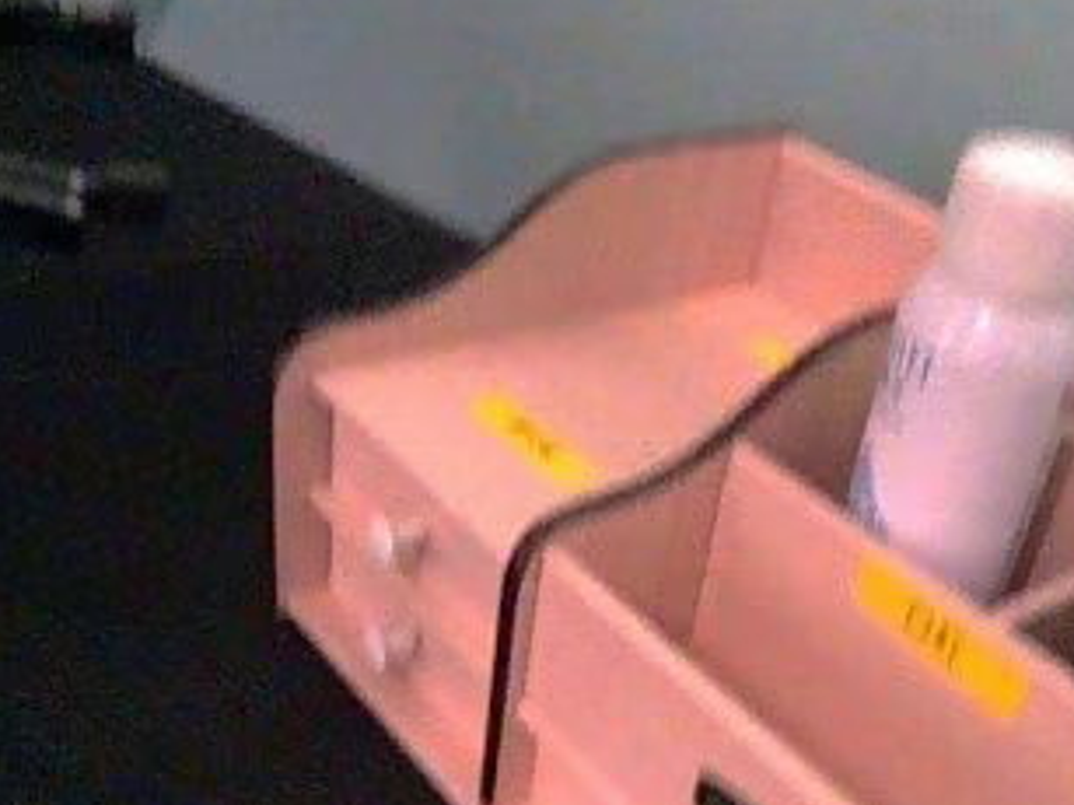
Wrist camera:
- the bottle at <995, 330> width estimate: 4.1 cm
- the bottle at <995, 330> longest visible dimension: 9.8 cm
